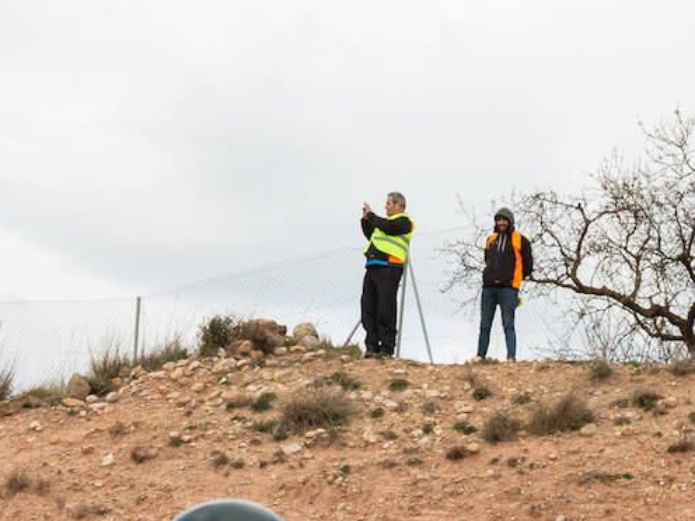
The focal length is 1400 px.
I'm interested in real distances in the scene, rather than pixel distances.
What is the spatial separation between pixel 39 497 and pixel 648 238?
12258mm

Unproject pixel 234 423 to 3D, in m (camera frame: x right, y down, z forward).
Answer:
(-1.64, 2.41, 20.71)

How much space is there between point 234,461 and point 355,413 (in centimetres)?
196

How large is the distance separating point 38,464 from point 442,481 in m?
6.17

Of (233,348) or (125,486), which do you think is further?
(233,348)

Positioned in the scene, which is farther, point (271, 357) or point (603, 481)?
point (271, 357)

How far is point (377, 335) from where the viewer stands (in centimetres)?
2307

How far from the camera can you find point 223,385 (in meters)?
22.4

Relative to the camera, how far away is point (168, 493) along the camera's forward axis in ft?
61.9

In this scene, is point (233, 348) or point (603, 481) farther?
point (233, 348)

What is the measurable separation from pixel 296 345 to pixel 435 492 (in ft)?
22.6

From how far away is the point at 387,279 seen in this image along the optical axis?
22.3m

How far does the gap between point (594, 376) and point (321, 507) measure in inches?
205

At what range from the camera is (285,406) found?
20.5 meters

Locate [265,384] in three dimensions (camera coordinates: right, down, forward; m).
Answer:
(-1.28, 1.97, 22.20)

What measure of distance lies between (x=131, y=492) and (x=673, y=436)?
734 centimetres

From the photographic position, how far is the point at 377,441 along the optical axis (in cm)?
1940

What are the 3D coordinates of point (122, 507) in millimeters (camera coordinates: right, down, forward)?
(-2964, 3288, 18715)

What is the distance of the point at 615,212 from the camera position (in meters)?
26.2

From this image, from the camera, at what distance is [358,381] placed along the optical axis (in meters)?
21.6

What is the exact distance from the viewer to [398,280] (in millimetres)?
22400
